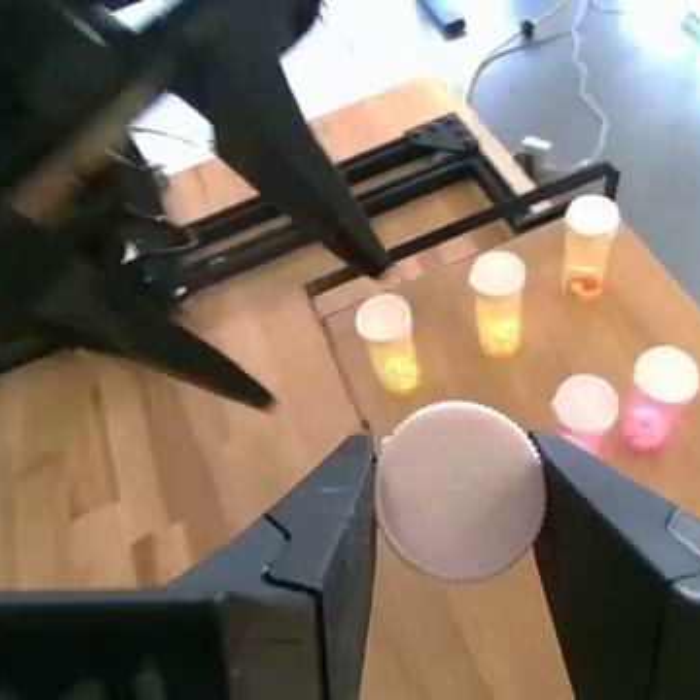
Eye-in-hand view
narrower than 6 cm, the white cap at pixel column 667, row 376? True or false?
true
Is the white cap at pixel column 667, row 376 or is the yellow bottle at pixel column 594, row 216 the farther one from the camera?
The yellow bottle is farther.
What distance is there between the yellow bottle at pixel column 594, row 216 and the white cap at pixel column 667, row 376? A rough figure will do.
They're about 10 cm apart.
